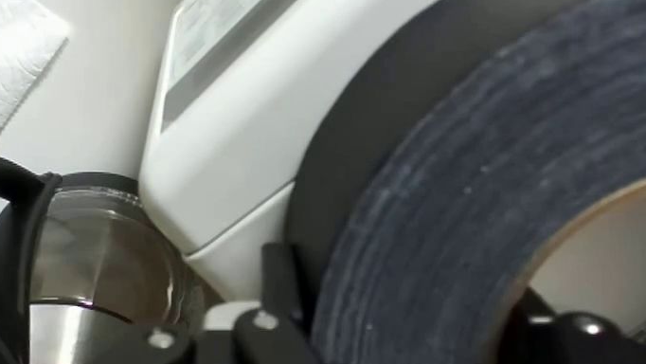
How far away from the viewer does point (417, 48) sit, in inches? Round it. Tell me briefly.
Somewhere near 6 inches.
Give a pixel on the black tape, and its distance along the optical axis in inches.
(444, 163), 5 inches
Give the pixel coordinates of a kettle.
(63, 326)
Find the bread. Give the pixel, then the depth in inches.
I can't tell, because I don't see any bread.
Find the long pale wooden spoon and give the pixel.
I'd need a view that shows the long pale wooden spoon, and this one doesn't.
